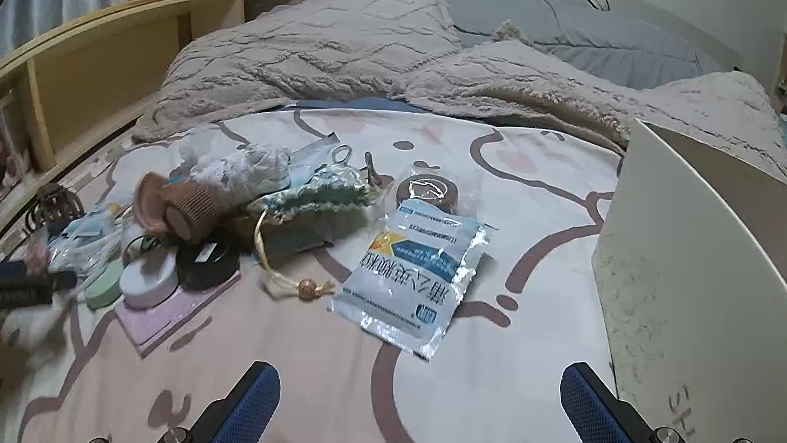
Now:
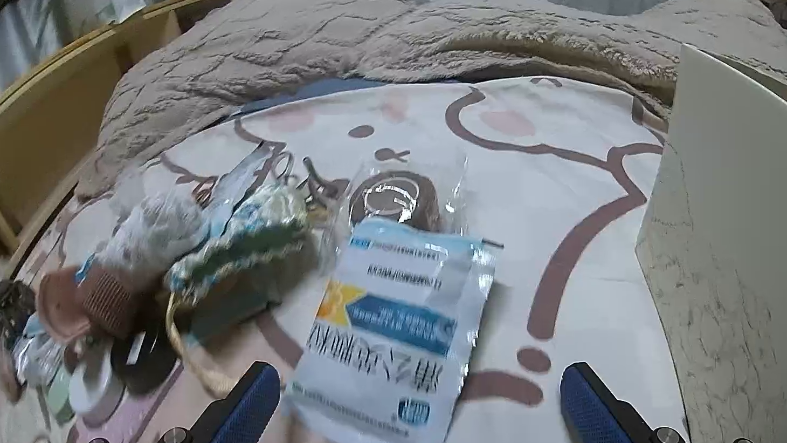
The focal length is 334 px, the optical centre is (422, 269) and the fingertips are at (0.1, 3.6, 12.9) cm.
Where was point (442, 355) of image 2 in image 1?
[450, 283]
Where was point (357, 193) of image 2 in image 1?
[402, 184]
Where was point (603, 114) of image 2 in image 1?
[592, 166]
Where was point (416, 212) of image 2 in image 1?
[443, 202]
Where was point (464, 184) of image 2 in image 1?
[479, 193]
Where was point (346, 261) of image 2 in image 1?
[394, 220]
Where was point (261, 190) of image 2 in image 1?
[331, 165]
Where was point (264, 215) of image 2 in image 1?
[342, 179]
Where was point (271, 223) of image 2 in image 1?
[347, 185]
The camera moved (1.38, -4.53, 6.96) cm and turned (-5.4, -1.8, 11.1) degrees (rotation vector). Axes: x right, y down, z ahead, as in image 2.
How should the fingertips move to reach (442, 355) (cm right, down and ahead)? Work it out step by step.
Match in image 1: (450, 283)
Lens distortion: small
Corrected for the turn = (450, 283) rotated by (5.4, 1.8, -11.1) degrees = (460, 245)
Disparity in y = 245 - 355 = -110 px
Pixels from centre = 245 - 269 = -24 px
Depth = (focal length × move down - pixels from centre × move ahead) / disparity = (334 × (-4.53) - (-24) × 6.96) / (-110) = (-1513.02 - (-167.04)) / (-110) = -1345.98 / (-110) = 12.2 cm
Right of the camera = (x - centre x) × depth / focal length = (442 - 422) × 12.2 / 334 = 0.7 cm
Down from the camera = (y - centre y) × depth / focal length = (355 - 269) × 12.2 / 334 = 3.1 cm
Offset = (right, down, depth) - fingertips = (0.7, 3.1, 12.2) - (0.1, 3.6, 12.9) = (0.6, -0.5, -0.7) cm
Would closing now pinch that exact spot? yes
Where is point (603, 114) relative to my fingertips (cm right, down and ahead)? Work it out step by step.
Match in image 1: (592, 166)
Lens distortion: too large to triangulate
Depth ≈ 23.8 cm
Right of the camera ≈ 15.9 cm
Down from the camera ≈ -13.7 cm
Offset = (right, down, depth) - fingertips = (15.9, -13.7, 23.8) - (0.1, 3.6, 12.9) = (15.8, -17.3, 10.9) cm
Would closing now pinch that exact spot? no
